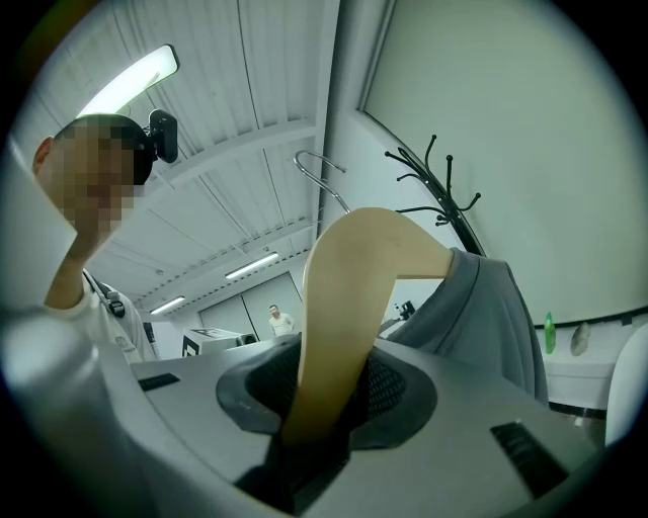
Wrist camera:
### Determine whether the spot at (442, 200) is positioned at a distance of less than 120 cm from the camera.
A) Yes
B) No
A

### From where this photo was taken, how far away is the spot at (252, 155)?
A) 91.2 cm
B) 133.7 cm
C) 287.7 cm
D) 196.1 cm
B

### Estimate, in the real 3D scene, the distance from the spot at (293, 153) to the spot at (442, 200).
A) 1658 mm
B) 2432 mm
A

